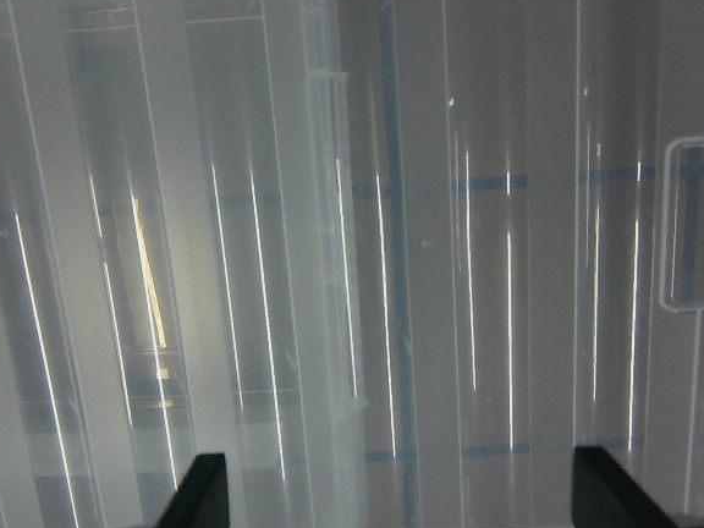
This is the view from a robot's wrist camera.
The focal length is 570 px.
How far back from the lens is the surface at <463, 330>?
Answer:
19 inches.
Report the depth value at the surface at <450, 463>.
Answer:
20 inches.
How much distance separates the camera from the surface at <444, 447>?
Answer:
20 inches.
